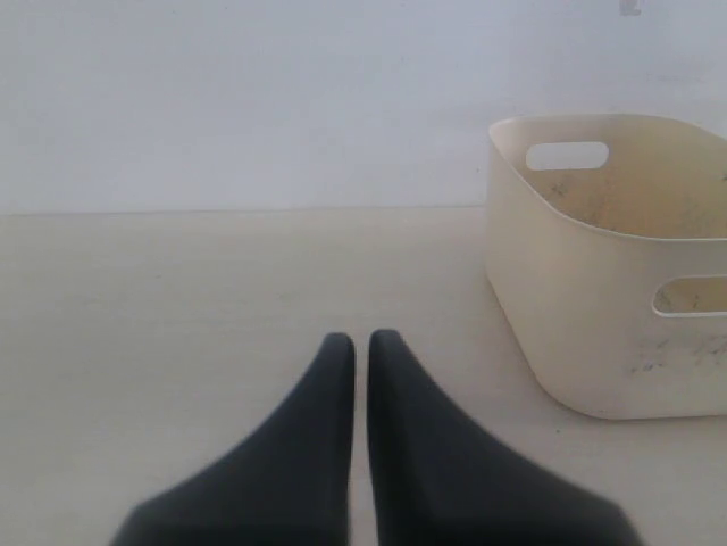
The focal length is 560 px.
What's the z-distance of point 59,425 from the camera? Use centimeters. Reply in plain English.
Looking through the camera, point 59,425 is about 39.3 cm away.
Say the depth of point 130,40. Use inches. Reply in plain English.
Point 130,40 sits 23.6 in from the camera.
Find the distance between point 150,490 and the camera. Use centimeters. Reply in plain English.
Looking through the camera, point 150,490 is about 33.4 cm away.
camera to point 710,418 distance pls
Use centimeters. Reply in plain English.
The camera sees point 710,418 at a depth of 38.3 cm.
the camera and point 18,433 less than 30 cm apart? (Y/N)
N
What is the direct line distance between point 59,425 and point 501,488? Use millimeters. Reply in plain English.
The straight-line distance between point 59,425 and point 501,488 is 412 mm.
